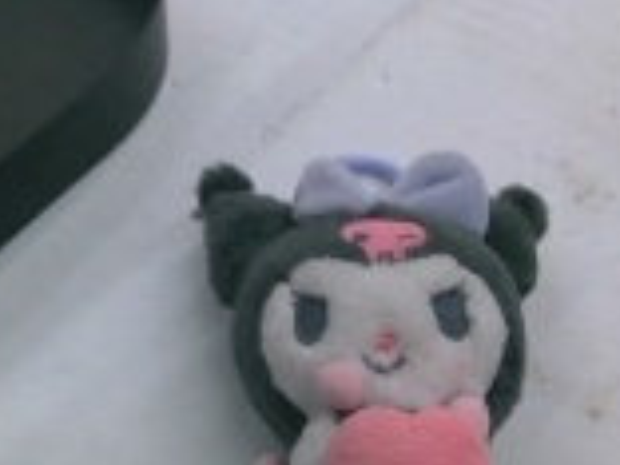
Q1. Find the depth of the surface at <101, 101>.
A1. 25.1 centimeters

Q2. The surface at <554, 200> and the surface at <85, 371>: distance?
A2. 14.8 centimeters

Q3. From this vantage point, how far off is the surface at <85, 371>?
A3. 22.0 centimeters

